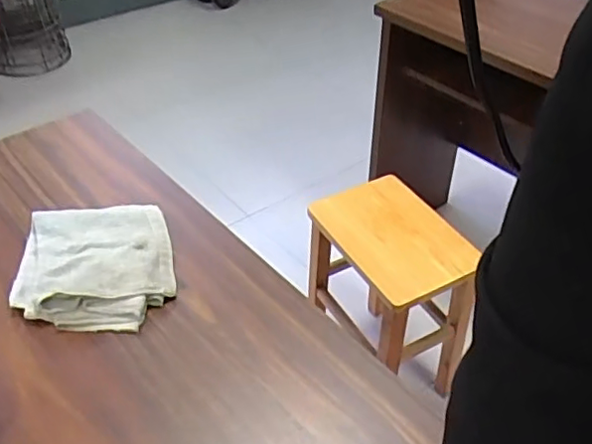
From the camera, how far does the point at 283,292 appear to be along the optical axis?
72.1 cm

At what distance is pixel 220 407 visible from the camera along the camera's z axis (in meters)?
0.61

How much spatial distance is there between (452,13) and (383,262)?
59.1 cm

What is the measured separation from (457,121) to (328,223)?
720mm

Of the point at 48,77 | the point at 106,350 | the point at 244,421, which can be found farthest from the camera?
the point at 48,77

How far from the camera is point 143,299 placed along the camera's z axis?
693mm

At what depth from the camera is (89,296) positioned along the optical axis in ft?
2.25

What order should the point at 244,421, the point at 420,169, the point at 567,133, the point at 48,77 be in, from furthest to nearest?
the point at 48,77
the point at 420,169
the point at 244,421
the point at 567,133

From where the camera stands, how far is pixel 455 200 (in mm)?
2006

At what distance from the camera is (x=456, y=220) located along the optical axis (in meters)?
2.03

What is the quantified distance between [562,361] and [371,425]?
0.33 meters

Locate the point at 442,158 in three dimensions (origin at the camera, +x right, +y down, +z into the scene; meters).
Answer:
(0.446, -0.193, 1.863)

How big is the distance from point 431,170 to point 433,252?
72.1cm

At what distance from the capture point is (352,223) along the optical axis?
1261 millimetres

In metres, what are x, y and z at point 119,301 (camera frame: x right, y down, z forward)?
(-0.195, 0.088, 0.688)

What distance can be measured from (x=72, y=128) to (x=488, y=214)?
144.4cm

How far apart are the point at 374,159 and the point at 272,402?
46.64 inches

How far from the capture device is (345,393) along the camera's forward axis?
61.3 centimetres

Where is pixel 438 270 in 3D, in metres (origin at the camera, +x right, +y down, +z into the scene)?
(0.270, 0.092, 1.158)

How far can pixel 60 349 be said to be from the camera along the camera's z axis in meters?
0.67

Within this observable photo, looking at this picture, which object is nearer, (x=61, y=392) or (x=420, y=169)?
(x=61, y=392)

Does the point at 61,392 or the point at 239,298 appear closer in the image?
the point at 61,392

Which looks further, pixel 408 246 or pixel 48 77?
pixel 48 77
